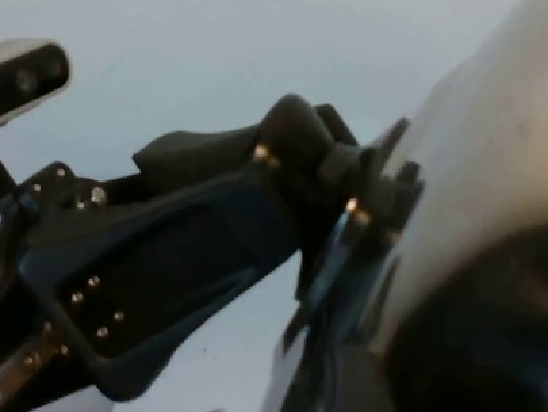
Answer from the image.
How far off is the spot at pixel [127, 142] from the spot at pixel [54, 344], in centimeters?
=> 81.9 cm
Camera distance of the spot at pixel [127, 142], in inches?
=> 40.7 in
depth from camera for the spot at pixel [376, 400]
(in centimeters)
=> 10.0 cm
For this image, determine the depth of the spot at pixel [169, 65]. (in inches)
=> 34.8 in
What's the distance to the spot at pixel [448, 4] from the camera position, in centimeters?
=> 67.1 cm
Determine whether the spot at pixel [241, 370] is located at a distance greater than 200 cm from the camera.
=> no
